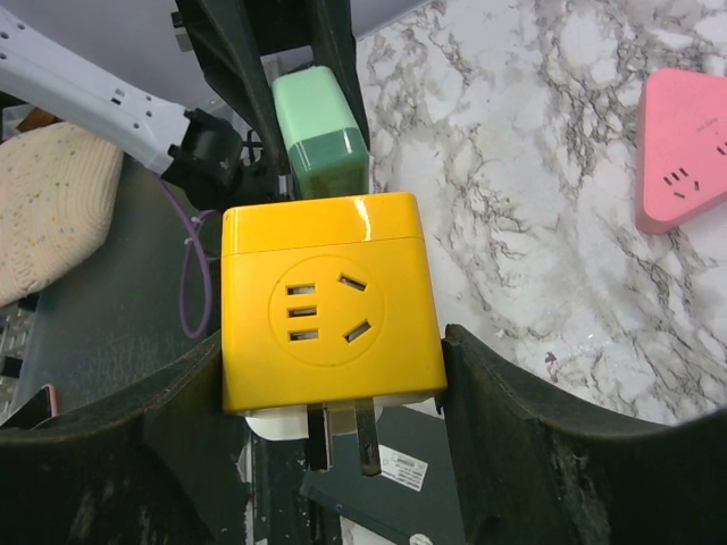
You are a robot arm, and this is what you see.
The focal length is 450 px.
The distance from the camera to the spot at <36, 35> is 38.9 cm.
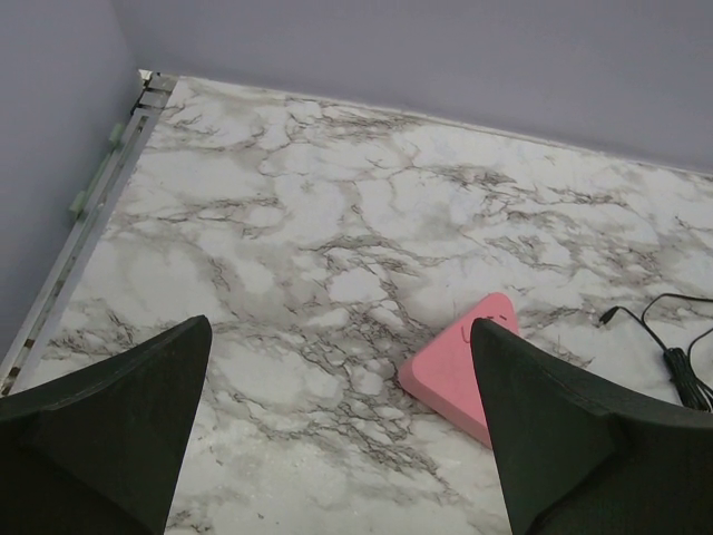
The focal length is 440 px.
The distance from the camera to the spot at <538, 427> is 9.4 cm.
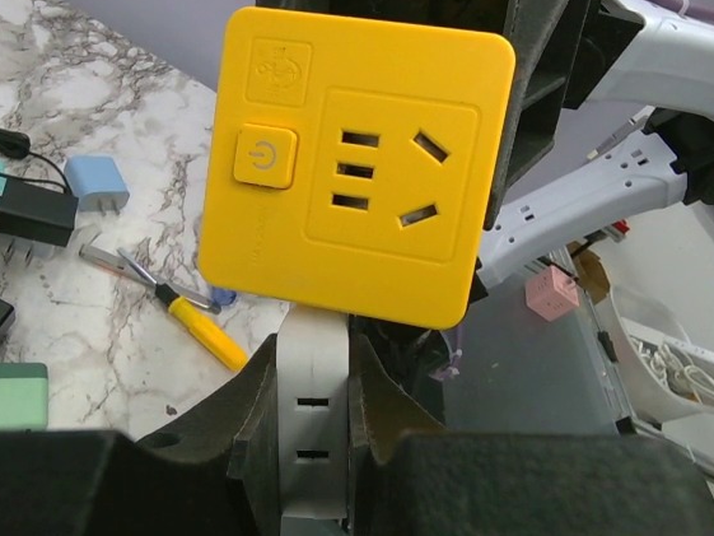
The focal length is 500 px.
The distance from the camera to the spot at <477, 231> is 10.3 cm.
